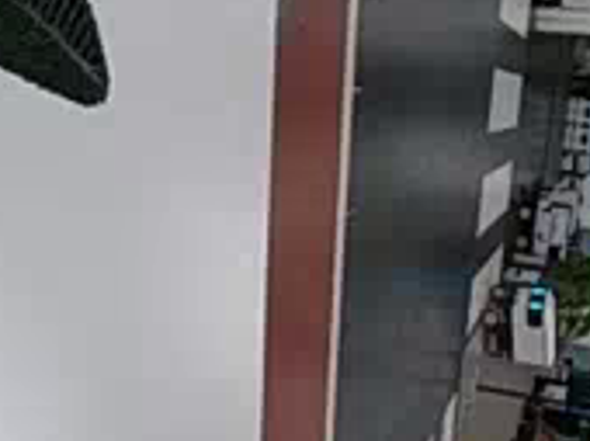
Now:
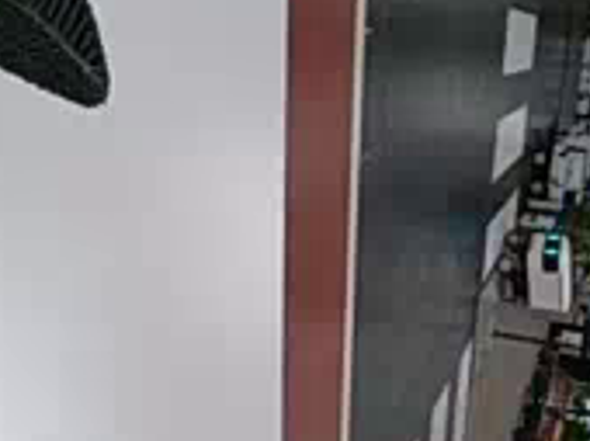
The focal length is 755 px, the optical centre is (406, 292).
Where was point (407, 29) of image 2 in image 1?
[394, 84]
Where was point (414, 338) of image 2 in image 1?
[398, 391]
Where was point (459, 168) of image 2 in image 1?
[445, 223]
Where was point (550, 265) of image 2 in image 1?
[534, 320]
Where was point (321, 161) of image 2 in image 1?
[307, 215]
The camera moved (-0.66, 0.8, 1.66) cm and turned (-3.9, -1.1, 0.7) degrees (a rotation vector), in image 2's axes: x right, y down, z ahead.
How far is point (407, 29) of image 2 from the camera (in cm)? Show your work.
Same point in image 1: (394, 84)
Lens distortion: small
With the camera's turn undone = (394, 84) rotated by (3.9, 1.1, -0.7) degrees = (405, 28)
Disparity in x = 405 - 407 = -2 px, too small to triangulate
Depth: about 380.8 cm
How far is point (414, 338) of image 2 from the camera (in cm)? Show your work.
Same point in image 1: (398, 391)
Lens distortion: small
With the camera's turn undone = (398, 391) rotated by (3.9, 1.1, -0.7) degrees = (413, 339)
Disparity in x = 413 - 414 = -1 px, too small to triangulate
Depth: about 484.0 cm
